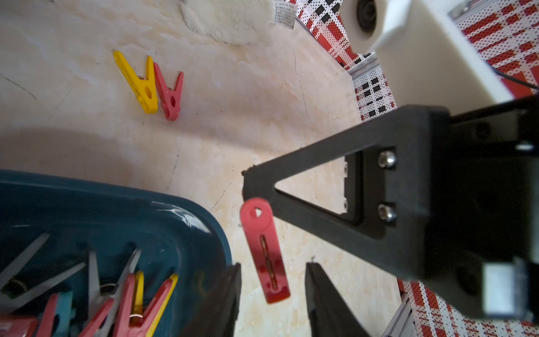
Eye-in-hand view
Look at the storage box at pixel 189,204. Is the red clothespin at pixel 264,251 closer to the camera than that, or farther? Closer
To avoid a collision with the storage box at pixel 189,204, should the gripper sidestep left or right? Right
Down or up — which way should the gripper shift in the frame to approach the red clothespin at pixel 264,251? Up
